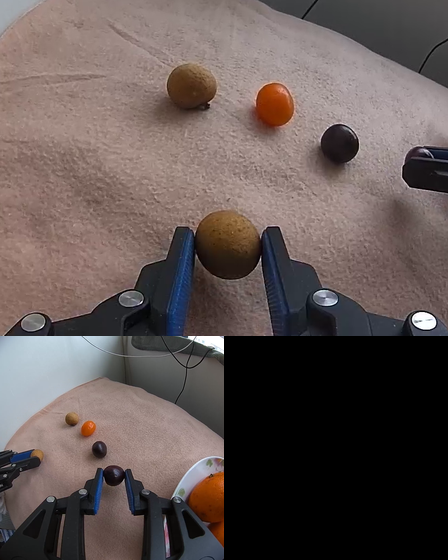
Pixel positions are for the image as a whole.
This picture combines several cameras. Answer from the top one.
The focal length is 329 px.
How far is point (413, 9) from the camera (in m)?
0.43
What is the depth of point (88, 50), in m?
0.20
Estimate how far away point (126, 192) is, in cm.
14.3
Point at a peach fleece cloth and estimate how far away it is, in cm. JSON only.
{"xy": [21, 171], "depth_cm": 13.1}
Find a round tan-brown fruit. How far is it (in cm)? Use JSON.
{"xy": [228, 244], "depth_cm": 11.2}
